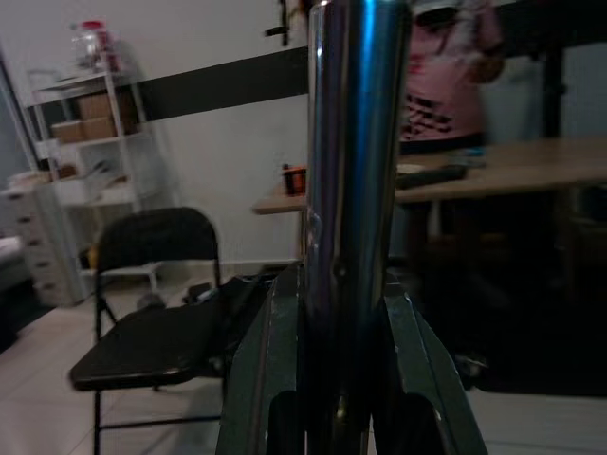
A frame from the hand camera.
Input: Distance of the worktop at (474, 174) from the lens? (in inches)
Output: Approximately 39.2in.
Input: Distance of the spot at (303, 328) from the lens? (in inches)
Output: Approximately 3.0in.
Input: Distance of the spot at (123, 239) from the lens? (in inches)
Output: Approximately 44.4in.
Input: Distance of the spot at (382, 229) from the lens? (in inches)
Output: Approximately 2.7in.
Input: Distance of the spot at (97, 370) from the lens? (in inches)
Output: Approximately 37.2in.
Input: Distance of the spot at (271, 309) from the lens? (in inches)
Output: Approximately 3.1in.
